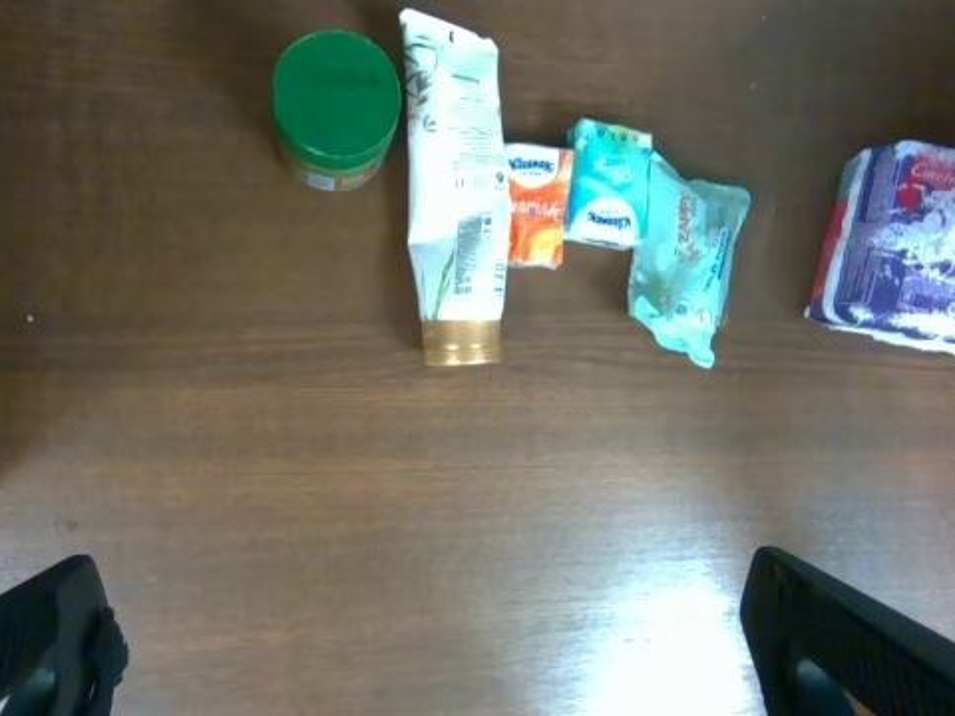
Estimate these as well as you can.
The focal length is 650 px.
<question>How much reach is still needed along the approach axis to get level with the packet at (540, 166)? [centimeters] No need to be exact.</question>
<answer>approximately 35 centimeters</answer>
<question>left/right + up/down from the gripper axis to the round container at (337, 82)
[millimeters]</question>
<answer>left 48 millimeters, up 55 millimeters</answer>
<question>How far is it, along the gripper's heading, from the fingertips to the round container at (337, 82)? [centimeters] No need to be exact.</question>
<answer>approximately 29 centimeters</answer>
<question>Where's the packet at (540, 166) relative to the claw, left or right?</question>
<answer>right</answer>
